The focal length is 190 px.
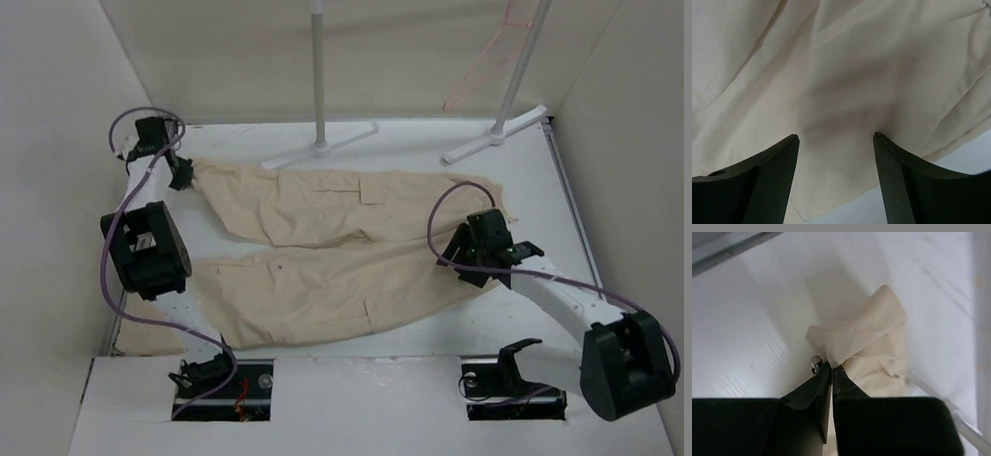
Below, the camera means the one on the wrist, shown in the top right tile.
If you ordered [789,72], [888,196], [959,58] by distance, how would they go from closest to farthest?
1. [888,196]
2. [959,58]
3. [789,72]

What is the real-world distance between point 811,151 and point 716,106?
0.383ft

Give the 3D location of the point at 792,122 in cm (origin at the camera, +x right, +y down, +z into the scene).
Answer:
(-5.6, 1.0, 21.0)

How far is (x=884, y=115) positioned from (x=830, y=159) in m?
0.088

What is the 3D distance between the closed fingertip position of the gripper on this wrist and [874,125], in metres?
0.044

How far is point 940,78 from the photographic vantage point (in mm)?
137

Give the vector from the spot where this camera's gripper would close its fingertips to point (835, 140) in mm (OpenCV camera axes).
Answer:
(-2, 10, 49)

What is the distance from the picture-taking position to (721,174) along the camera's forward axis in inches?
2.89

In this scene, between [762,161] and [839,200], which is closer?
[762,161]

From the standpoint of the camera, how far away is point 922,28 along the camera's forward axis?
12.6 cm

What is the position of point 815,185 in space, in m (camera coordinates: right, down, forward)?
(-0.036, 0.095, 0.243)

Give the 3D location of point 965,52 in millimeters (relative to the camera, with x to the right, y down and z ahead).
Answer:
(84, -42, 124)

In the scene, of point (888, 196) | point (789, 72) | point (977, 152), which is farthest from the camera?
point (789, 72)

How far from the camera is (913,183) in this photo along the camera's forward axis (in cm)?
6.7

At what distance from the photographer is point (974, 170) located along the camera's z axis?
157 millimetres

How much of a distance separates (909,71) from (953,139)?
0.226 ft

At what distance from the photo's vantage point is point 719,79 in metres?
0.180

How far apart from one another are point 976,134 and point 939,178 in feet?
0.410

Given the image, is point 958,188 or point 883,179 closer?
point 958,188

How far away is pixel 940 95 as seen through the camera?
0.466ft

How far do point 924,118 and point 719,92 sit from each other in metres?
0.202

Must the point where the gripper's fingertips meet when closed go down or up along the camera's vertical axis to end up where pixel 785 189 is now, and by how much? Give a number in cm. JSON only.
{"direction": "down", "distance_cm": 2.9}

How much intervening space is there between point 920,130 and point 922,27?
0.269 ft

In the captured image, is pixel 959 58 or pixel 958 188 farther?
pixel 959 58

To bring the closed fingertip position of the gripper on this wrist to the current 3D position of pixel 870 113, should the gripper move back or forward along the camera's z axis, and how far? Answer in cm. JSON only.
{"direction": "forward", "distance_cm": 2.1}

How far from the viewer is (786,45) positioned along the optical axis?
167 mm

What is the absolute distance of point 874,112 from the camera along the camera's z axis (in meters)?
0.167
